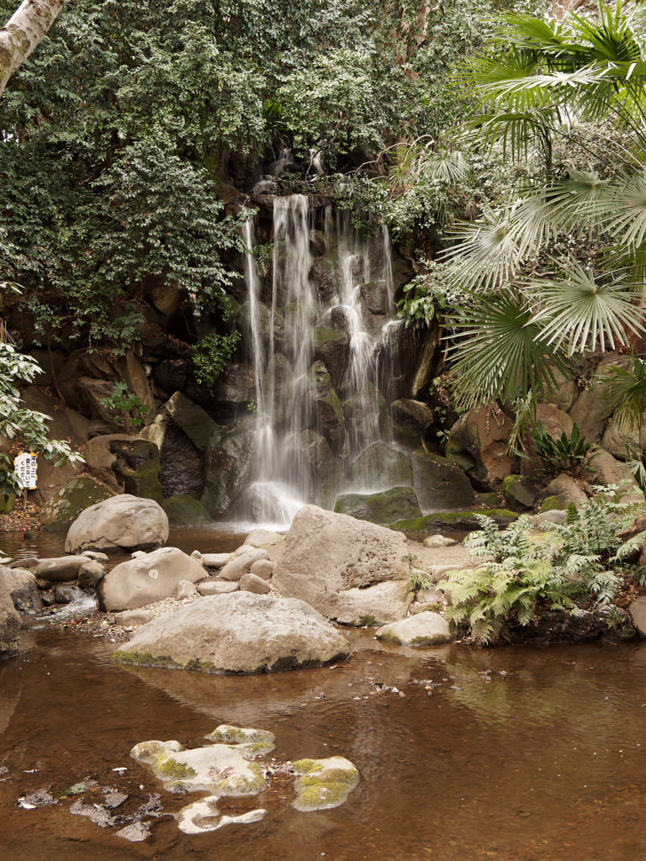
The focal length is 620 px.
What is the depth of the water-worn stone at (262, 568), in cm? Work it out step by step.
Edge pixels: (250, 565), (272, 575)
Physical size ≈ 28.7 cm
Apparent size = √((272 - 250)² + (575 - 565)²) = 24 px
Distance = focal length · physical size / apparent size = 620 · 28.7 / 24 = 741.4 cm
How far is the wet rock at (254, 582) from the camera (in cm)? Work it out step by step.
Edge pixels: (238, 582), (270, 588)
Physical size ≈ 36.2 cm
Apparent size = √((270 - 238)² + (588 - 582)²) = 33 px
Distance = focal length · physical size / apparent size = 620 · 36.2 / 33 = 680.1 cm
